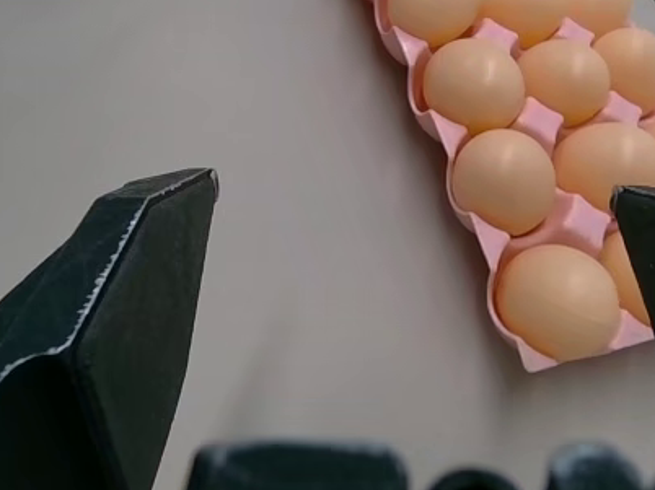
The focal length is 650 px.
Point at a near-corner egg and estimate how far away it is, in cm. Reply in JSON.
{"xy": [471, 77], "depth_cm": 25.4}
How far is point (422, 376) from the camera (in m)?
0.221
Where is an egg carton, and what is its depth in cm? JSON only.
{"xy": [580, 227], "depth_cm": 24.1}
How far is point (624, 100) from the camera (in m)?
0.287
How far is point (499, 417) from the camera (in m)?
0.221
